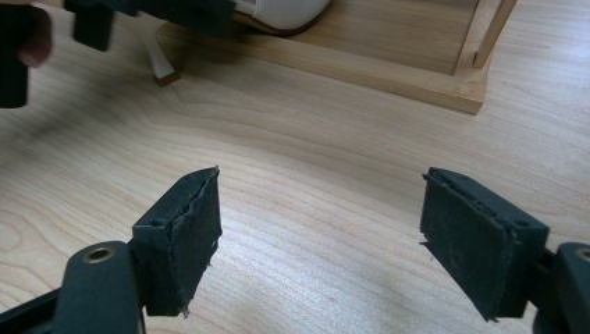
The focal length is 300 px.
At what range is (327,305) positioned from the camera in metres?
0.119

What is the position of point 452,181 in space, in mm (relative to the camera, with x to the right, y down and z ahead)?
(44, 4, 83)

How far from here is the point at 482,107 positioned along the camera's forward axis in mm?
184

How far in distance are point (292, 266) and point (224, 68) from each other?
161 millimetres

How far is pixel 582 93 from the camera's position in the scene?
0.187m

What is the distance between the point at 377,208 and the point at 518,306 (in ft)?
0.262

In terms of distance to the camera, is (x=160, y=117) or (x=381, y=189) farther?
(x=160, y=117)

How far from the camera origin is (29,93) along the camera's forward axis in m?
0.224

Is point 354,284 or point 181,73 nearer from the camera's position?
point 354,284

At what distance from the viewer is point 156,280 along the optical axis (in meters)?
0.065

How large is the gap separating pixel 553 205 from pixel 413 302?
8.5cm

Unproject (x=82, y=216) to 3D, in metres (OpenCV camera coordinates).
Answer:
(-0.108, 0.025, 0.153)

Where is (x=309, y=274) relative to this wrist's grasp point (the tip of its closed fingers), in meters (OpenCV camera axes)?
(-0.002, 0.039, 0.015)

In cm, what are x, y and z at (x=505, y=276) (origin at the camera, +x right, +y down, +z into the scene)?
(4.6, 2.4, 6.5)

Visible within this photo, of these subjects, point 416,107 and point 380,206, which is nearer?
point 380,206

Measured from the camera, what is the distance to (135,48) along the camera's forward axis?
0.256 metres

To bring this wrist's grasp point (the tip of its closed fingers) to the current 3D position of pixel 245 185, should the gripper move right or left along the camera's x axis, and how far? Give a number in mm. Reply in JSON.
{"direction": "left", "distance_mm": 34}

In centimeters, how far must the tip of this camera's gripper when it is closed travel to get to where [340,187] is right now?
4.5

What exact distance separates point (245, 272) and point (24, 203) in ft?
0.426

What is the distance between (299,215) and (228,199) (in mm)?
37

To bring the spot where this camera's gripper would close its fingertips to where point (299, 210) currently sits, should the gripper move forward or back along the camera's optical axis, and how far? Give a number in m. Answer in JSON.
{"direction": "forward", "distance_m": 0.035}

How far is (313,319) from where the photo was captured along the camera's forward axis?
0.117 metres

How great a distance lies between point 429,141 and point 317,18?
0.503 feet

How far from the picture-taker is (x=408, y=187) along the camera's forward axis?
152mm

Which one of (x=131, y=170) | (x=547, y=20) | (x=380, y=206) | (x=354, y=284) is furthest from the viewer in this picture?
(x=547, y=20)

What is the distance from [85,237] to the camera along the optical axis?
145mm

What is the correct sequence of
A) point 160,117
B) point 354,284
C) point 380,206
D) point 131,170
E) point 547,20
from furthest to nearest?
point 547,20, point 160,117, point 131,170, point 380,206, point 354,284
